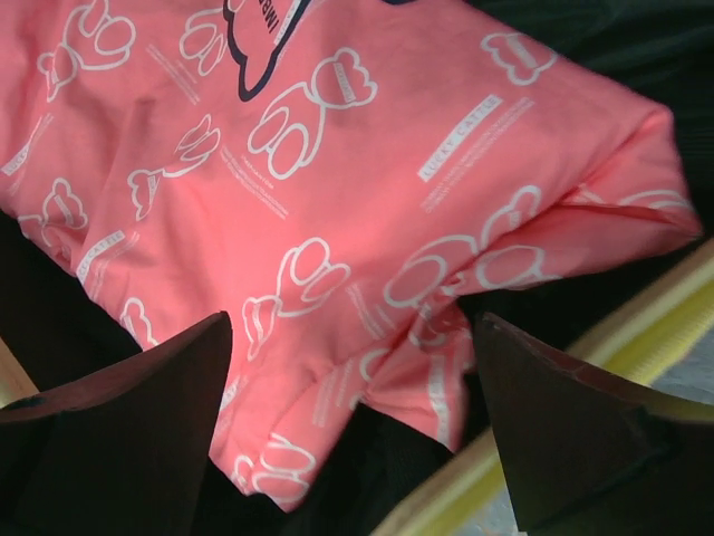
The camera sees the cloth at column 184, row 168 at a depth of 9 inches.
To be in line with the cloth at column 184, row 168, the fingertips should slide 3 inches left.
